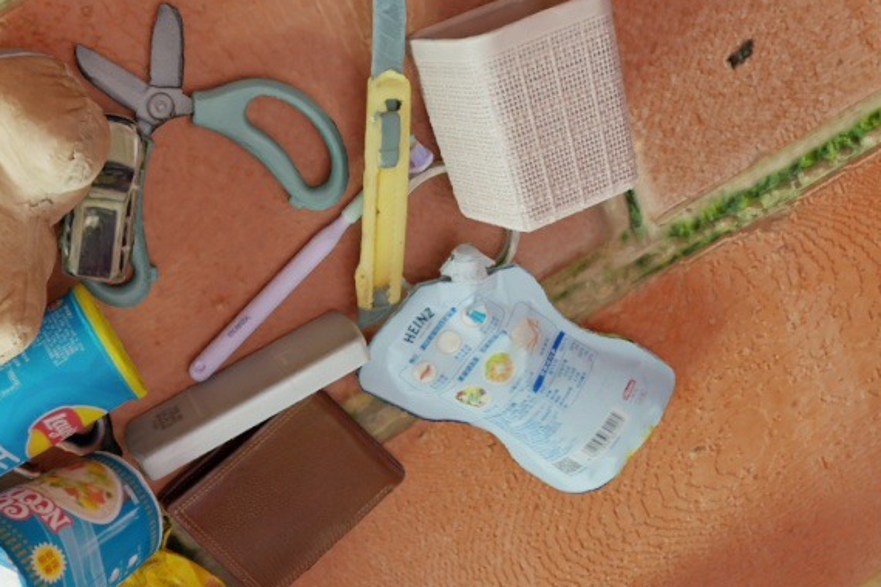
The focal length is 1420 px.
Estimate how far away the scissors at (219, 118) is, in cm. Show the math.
Edges: (157, 8), (156, 280)
Actual size parallel to the image plane ≈ 15.1 cm
Size in pixels = sqrt((157 - 156)^2 + (280 - 8)^2) = 272 px
Depth = focal length * actual size / size in pixels = 1420 * 15.1 / 272 = 78.8 cm
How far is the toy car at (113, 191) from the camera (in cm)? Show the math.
Edges: (115, 115), (91, 283)
Actual size parallel to the image plane ≈ 9.1 cm
Size in pixels = sqrt((115 - 91)^2 + (283 - 115)^2) = 170 px
Depth = focal length * actual size / size in pixels = 1420 * 9.1 / 170 = 76.0 cm
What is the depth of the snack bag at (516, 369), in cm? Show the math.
Edges: (399, 306), (649, 435)
Actual size parallel to the image plane ≈ 17.1 cm
Size in pixels = sqrt((649 - 399)^2 + (435 - 306)^2) = 281 px
Depth = focal length * actual size / size in pixels = 1420 * 17.1 / 281 = 86.4 cm
